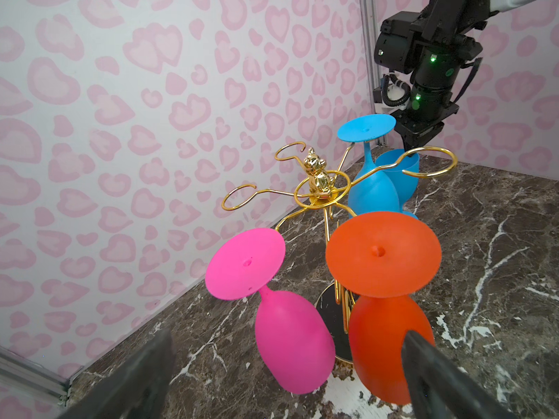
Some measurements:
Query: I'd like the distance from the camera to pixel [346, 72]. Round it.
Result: 75 centimeters
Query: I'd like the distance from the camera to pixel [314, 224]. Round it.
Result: 68 centimeters
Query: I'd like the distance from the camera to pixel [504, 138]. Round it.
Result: 61 centimeters
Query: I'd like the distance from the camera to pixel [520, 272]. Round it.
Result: 40 centimeters
